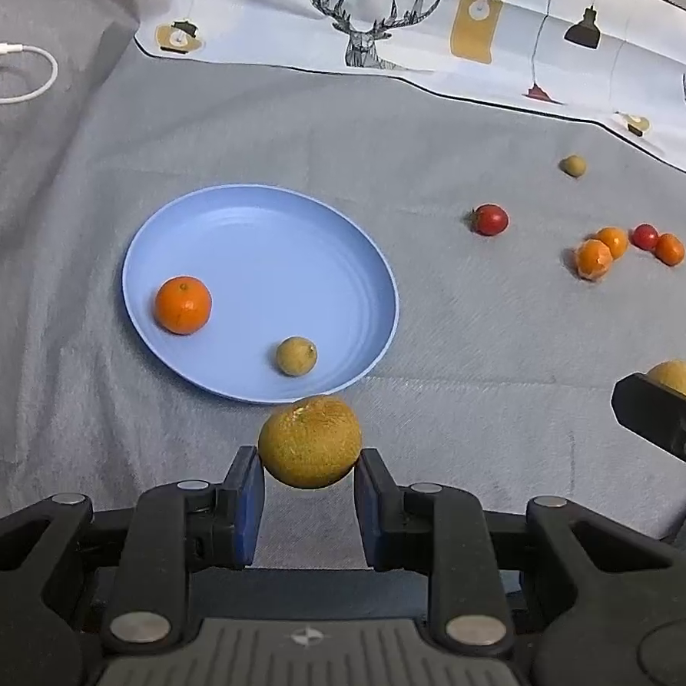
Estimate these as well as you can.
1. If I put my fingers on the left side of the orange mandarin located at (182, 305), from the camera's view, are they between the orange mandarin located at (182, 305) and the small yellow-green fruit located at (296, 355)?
No.
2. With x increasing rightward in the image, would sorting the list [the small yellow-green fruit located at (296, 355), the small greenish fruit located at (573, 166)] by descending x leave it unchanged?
No.
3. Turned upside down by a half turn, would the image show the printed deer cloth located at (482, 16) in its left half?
Yes.
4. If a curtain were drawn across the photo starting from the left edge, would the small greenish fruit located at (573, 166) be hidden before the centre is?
No.
